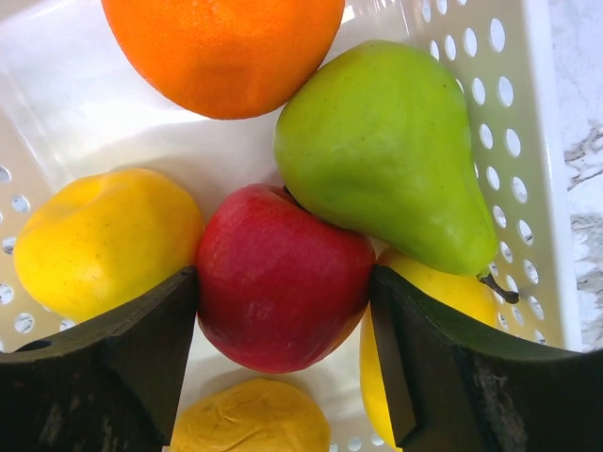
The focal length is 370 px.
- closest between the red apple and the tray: The tray
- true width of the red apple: 0.065 m
